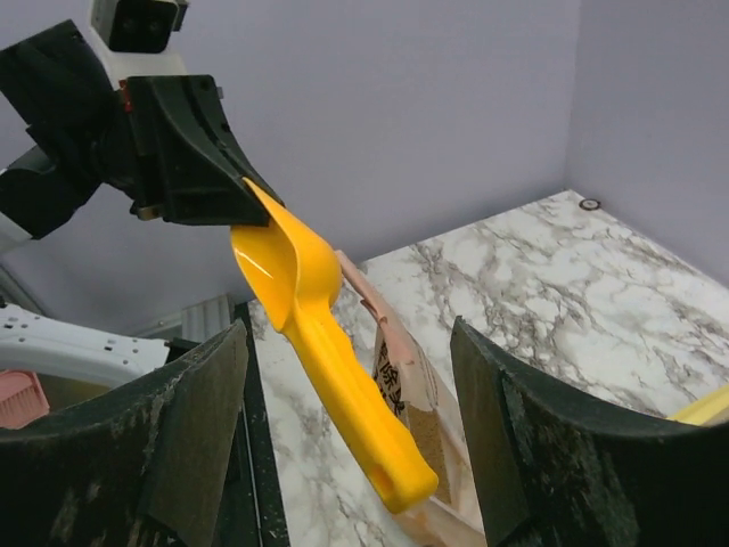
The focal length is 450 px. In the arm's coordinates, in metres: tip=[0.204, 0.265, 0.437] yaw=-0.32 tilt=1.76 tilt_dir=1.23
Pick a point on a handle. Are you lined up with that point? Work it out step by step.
Handle: pixel (381, 443)
Going straight down, the gripper lands at: (380, 447)
Error right in the picture ≈ 0.000 m
Error up in the picture ≈ 0.002 m
Picture right, in the arm's axes = (cos(yaw), sin(yaw)) = (cos(-0.32), sin(-0.32)) = (0.949, -0.315)
Picture up, in the arm's axes = (-sin(yaw), cos(yaw)) = (0.315, 0.949)
Move = error right × picture right + error up × picture up = 0.000 × (0.949, -0.315) + 0.002 × (0.315, 0.949) = (0.001, 0.002) m
New position = tip + move = (0.204, 0.265) + (0.001, 0.002) = (0.205, 0.267) m
Distance to move = √(0.001² + 0.002²) = 0.002 m
Lined up (within 0.02 m)? 0.002 < 0.02, so yes
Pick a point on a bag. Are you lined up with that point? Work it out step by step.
Bag: pixel (447, 521)
Going straight down, the gripper lands at: (380, 447)
Error right in the picture ≈ 0.026 m
Error up in the picture ≈ 0.046 m, after correcting for the viewing angle (in raw pixels, the point is below the landing spot)
Picture right, in the arm's axes = (cos(yaw), sin(yaw)) = (cos(-0.32), sin(-0.32)) = (0.949, -0.315)
Picture up, in the arm's axes = (-sin(yaw), cos(yaw)) = (0.315, 0.949)
Move = error right × picture right + error up × picture up = 0.026 × (0.949, -0.315) + 0.046 × (0.315, 0.949) = (0.039, 0.035) m
New position = tip + move = (0.204, 0.265) + (0.039, 0.035) = (0.243, 0.300) m
Distance to move = √(0.039² + 0.035²) = 0.052 m
Lined up (within 0.02 m)? 0.052 ≥ 0.02, so no
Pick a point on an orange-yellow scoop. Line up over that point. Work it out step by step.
Orange-yellow scoop: pixel (297, 304)
Going straight down, the gripper lands at: (380, 447)
Error right in the picture ≈ -0.039 m
Error up in the picture ≈ 0.071 m
Picture right, in the arm's axes = (cos(yaw), sin(yaw)) = (cos(-0.32), sin(-0.32)) = (0.949, -0.315)
Picture up, in the arm's axes = (-sin(yaw), cos(yaw)) = (0.315, 0.949)
Move = error right × picture right + error up × picture up = -0.039 × (0.949, -0.315) + 0.071 × (0.315, 0.949) = (-0.015, 0.080) m
New position = tip + move = (0.204, 0.265) + (-0.015, 0.080) = (0.189, 0.345) m
Distance to move = √((-0.015)² + 0.080²) = 0.081 m
Lined up to begin with (within 0.02 m)? 0.081 ≥ 0.02, so no
